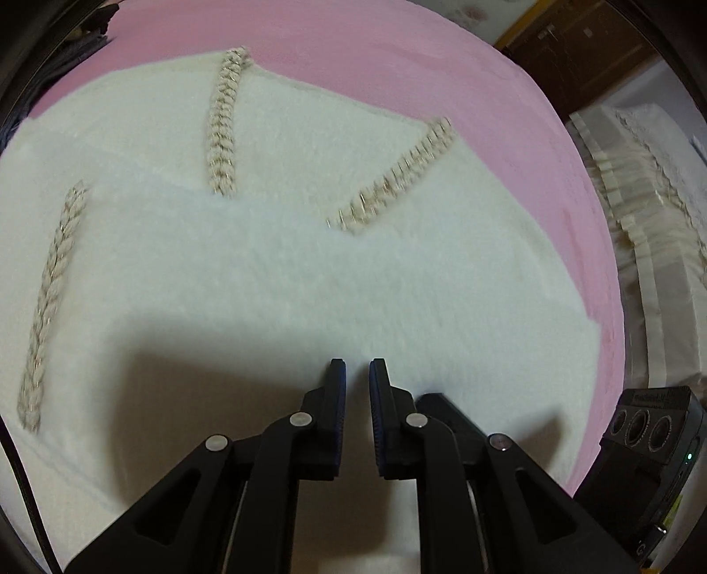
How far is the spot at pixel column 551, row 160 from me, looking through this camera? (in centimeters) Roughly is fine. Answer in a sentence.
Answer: Relative to the camera, the spot at pixel column 551, row 160 sits at a depth of 26 centimeters.
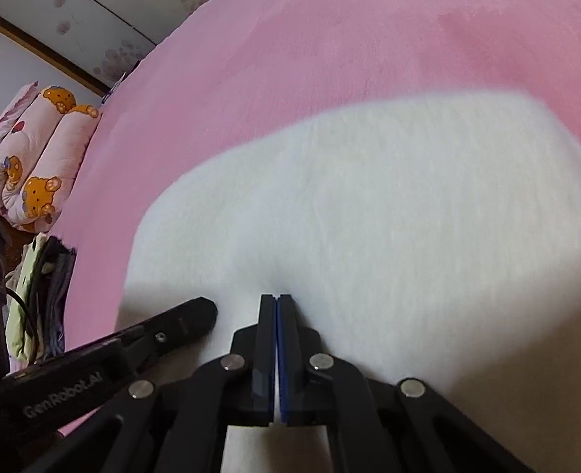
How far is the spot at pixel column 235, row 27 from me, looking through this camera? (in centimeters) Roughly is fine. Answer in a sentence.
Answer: Relative to the camera, the spot at pixel column 235, row 27 sits at a depth of 46 centimeters.
